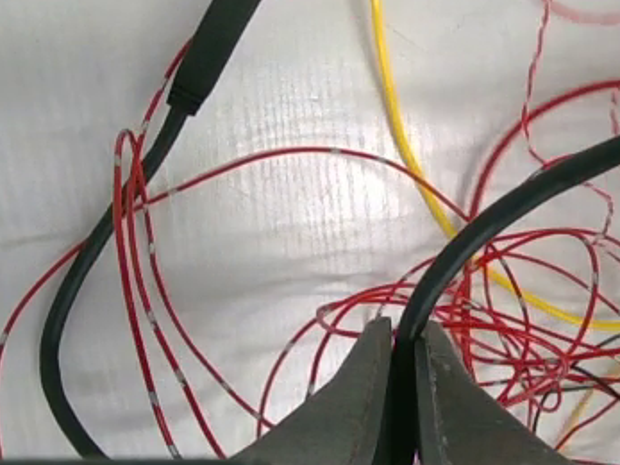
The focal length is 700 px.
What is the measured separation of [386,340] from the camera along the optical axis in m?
0.127

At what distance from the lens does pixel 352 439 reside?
0.274 ft

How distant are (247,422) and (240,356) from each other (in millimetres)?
22

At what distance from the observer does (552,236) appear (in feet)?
0.793

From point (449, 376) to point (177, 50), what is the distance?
0.145 m

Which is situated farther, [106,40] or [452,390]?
[106,40]

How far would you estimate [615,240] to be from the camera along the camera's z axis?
246 millimetres

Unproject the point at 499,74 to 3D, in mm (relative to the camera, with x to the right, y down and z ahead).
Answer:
(62, -53, 232)

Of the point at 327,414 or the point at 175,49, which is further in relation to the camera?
the point at 175,49

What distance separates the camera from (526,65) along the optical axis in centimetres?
23.4

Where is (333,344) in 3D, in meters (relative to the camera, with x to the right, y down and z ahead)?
(0.006, 0.037, 0.231)

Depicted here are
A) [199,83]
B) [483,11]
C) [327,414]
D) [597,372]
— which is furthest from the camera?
[597,372]

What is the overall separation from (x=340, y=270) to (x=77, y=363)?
0.084m

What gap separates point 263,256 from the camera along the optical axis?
0.224m

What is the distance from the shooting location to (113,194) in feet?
0.701

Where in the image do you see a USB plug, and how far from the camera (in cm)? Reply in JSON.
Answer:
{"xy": [220, 13], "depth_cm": 20.7}

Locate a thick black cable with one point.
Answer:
[586,165]

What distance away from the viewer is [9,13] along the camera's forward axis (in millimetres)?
206

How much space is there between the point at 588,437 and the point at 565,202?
91mm
